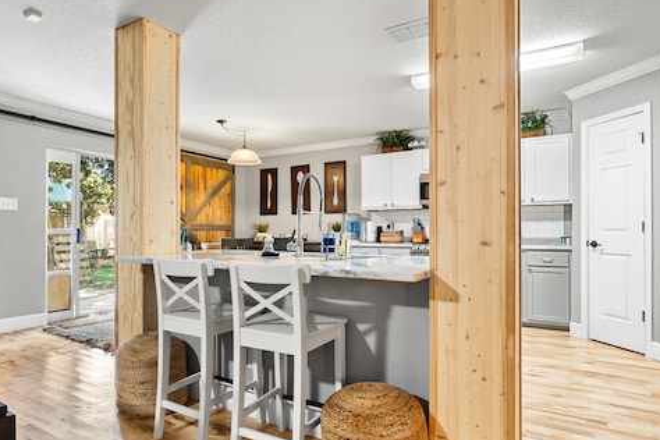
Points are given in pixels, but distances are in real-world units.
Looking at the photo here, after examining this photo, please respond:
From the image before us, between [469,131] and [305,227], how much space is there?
18.5 feet

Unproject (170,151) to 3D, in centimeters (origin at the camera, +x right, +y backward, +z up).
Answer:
(-113, -304, 48)

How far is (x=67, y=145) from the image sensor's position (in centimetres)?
509

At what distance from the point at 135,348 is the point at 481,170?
2134 millimetres

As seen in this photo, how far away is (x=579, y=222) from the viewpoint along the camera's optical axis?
4.73 m

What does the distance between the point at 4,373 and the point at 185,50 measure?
114 inches

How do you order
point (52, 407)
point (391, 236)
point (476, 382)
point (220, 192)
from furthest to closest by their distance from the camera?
point (220, 192)
point (391, 236)
point (52, 407)
point (476, 382)

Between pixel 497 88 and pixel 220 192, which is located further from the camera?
pixel 220 192

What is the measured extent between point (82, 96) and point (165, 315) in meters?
3.41

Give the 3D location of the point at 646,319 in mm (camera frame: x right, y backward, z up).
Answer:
(2729, -4005, -868)

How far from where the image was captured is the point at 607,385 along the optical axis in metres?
3.26

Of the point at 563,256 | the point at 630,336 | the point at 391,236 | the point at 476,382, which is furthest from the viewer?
the point at 391,236

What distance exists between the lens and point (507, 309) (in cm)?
173

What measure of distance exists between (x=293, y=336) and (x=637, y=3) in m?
3.05

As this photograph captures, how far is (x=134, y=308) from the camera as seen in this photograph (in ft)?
9.24

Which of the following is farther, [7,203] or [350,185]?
[350,185]

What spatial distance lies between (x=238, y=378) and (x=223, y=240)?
5.04 metres

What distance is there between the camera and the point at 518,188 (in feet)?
6.09

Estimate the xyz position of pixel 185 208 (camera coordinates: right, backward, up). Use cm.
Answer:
(-227, -678, 18)

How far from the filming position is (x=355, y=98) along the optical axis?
193 inches

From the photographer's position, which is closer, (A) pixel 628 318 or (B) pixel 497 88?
(B) pixel 497 88

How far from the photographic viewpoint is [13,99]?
4515 millimetres

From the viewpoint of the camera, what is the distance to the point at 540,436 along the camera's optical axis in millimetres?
2416
